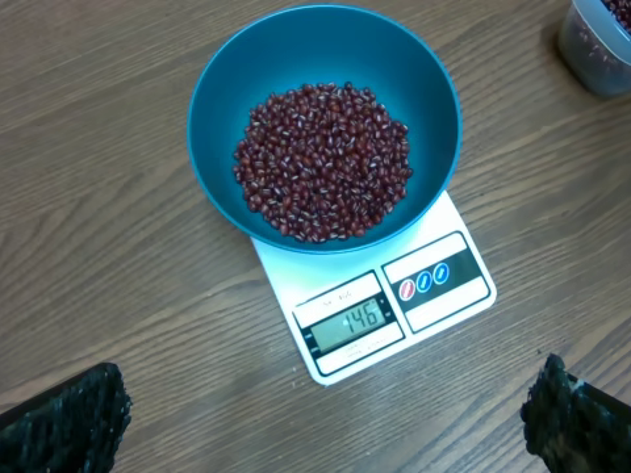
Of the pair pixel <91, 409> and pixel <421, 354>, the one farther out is pixel <421, 354>.
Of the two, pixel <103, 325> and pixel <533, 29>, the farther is pixel <533, 29>.
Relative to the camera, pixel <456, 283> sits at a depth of thirty-two centimetres.
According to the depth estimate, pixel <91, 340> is thirty-four centimetres from the camera.
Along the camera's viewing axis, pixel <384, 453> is thirty-one centimetres out.
